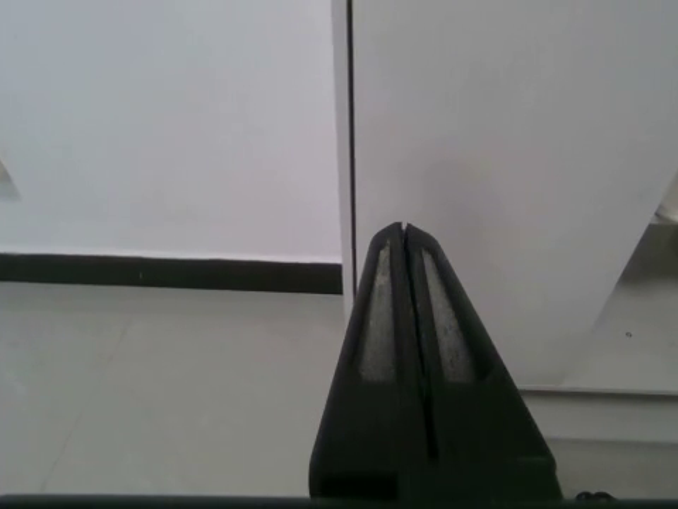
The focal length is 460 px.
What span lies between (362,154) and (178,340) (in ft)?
1.86

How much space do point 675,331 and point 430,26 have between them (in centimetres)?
54.6

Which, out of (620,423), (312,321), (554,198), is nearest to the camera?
(554,198)

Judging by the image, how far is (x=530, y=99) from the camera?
29.3cm

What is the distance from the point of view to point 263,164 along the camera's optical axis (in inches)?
26.27

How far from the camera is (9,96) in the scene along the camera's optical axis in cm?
63.2

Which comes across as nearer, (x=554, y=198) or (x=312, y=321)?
(x=554, y=198)

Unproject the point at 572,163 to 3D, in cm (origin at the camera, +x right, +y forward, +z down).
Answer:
(16.9, 32.3, -6.6)

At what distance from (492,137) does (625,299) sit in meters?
0.45

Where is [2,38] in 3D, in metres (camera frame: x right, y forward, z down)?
(-0.408, 0.581, -0.261)

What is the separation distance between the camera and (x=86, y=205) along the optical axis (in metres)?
0.75

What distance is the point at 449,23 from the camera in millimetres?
265

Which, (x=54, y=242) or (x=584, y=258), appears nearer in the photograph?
(x=584, y=258)

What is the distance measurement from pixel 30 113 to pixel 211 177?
9.71 inches

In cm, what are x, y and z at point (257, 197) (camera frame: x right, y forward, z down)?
(-12.2, 70.7, -8.6)

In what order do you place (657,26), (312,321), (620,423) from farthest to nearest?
(312,321), (620,423), (657,26)

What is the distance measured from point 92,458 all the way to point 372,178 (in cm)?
57.3

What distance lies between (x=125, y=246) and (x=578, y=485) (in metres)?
0.78

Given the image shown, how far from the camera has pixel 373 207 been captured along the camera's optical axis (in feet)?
1.18

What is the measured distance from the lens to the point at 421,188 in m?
0.34

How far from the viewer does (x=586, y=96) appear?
0.948 feet

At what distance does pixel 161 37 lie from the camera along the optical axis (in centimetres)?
56.0
